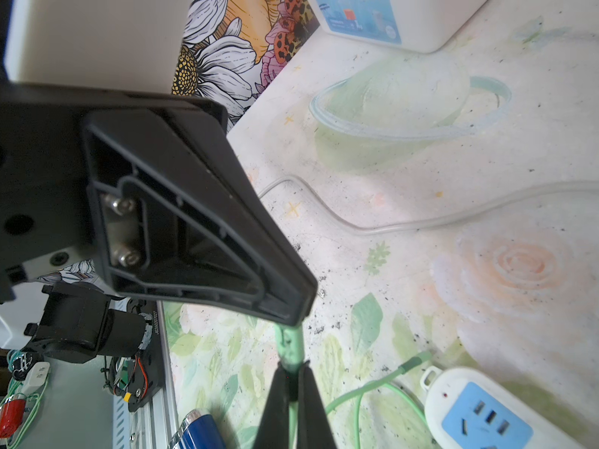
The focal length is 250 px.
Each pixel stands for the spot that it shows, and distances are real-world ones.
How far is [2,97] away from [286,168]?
0.342 m

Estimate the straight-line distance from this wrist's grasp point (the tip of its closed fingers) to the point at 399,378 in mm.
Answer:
154

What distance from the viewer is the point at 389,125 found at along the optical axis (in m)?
0.328

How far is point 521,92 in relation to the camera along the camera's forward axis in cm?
25.6

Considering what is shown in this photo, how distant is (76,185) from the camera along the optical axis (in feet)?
0.274

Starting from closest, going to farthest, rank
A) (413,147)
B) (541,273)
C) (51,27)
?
(51,27)
(541,273)
(413,147)

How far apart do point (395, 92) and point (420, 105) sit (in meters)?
0.048

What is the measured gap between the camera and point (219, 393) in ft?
0.950

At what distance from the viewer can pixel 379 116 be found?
13.54 inches

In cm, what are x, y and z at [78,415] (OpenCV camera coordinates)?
(-38.8, 31.2, 41.9)

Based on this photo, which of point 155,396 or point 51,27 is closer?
point 51,27

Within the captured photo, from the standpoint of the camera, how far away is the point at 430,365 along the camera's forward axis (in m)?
0.199

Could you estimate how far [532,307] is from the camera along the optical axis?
184 millimetres

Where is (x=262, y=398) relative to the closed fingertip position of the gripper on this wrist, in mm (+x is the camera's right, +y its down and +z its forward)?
(-37, 118, 166)

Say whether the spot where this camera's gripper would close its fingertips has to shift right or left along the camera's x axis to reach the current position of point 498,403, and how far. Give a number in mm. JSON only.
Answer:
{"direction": "right", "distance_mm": 123}

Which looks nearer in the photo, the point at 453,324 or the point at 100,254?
the point at 100,254

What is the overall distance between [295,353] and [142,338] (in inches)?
15.90

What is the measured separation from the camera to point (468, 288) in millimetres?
209

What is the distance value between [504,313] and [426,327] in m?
0.055

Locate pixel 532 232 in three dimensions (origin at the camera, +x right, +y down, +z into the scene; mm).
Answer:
(185, 6, 204)

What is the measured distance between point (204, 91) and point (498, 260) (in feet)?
1.896

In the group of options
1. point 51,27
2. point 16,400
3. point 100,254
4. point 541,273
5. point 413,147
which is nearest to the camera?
point 51,27

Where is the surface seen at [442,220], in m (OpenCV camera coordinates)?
(0.134, -0.003, 0.240)

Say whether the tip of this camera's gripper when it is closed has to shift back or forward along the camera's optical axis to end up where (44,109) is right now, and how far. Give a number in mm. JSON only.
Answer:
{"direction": "back", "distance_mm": 24}

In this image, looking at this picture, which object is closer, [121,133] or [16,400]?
[121,133]

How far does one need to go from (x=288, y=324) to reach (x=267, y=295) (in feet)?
0.036

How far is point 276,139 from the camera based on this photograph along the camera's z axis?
1.483 feet
